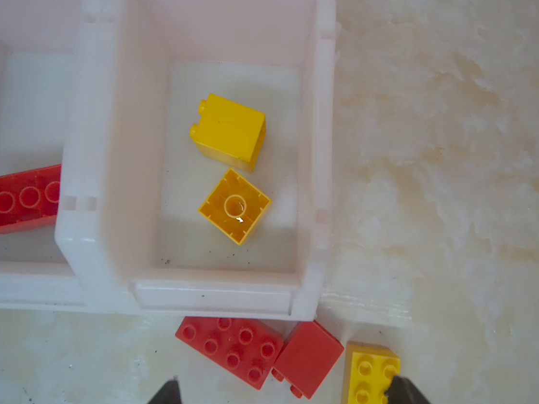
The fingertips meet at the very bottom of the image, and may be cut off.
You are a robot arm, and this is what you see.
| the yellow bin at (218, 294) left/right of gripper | left |
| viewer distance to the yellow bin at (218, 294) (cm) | 18.9 |
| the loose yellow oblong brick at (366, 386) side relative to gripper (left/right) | right |
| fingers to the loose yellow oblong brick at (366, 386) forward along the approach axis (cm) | 8.0 |
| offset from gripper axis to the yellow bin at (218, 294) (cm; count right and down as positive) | (-3.8, 3.4) |
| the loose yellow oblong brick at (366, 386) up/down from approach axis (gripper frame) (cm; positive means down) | 9.7 |
